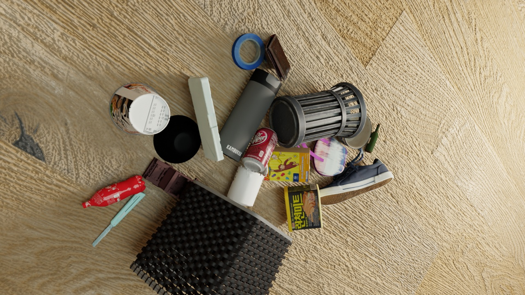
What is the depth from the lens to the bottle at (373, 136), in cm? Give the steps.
Edges: (379, 123), (367, 152)
True span across the view ≈ 10.6 cm
Span in the image = √((379 - 367)² + (152 - 123)²) = 31 px
Focal length ≈ 380 px
Depth = focal length × true span / span in the image = 380 × 10.6 / 31 = 129.9 cm
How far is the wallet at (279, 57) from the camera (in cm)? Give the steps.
Edges: (268, 39), (286, 78)
True span across the view ≈ 11.4 cm
Span in the image = √((286 - 268)² + (78 - 39)²) = 43 px
Depth = focal length × true span / span in the image = 380 × 11.4 / 43 = 100.7 cm
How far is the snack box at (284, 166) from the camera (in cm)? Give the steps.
Edges: (268, 164), (309, 164)
True span across the view ≈ 11.6 cm
Span in the image = 309 - 268 = 41 px
Depth = focal length × true span / span in the image = 380 × 11.6 / 41 = 107.5 cm
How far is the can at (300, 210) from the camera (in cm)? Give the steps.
Edges: (300, 185), (306, 229)
True span across the view ≈ 13.1 cm
Span in the image = √((306 - 300)² + (229 - 185)²) = 44 px
Depth = focal length × true span / span in the image = 380 × 13.1 / 44 = 113.1 cm
